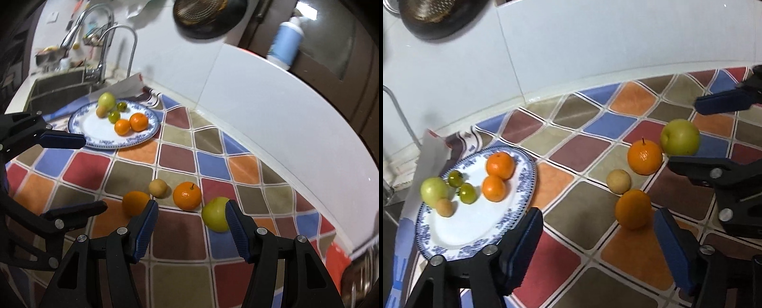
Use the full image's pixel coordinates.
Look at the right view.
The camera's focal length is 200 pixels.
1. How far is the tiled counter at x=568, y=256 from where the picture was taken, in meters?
0.166 m, roughly.
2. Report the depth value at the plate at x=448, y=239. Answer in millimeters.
The depth is 210 mm.
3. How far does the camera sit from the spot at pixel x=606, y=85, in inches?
I'd estimate 13.9 in.
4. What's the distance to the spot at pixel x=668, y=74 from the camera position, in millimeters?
About 337 mm.
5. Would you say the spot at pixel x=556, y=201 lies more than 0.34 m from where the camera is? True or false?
False
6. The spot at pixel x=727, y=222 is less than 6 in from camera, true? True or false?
True
